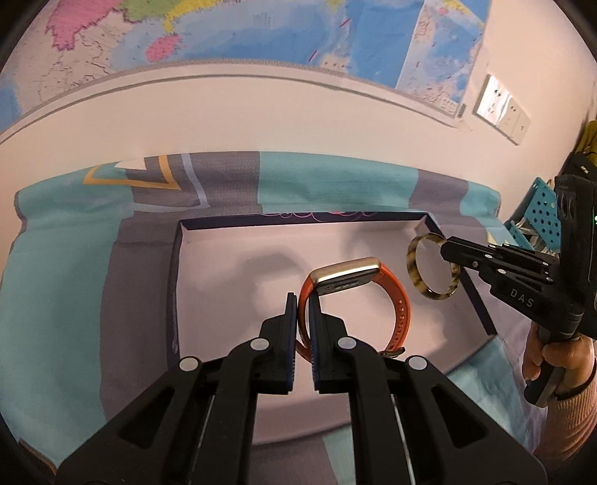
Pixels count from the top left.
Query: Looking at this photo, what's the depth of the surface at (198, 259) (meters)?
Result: 0.196
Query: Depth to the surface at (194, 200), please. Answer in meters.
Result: 0.266
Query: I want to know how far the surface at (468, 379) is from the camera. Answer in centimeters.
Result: 15.9
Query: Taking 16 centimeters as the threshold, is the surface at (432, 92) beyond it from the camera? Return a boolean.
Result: true
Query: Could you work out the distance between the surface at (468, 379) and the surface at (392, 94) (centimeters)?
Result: 35.0
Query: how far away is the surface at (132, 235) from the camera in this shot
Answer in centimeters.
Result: 19.4
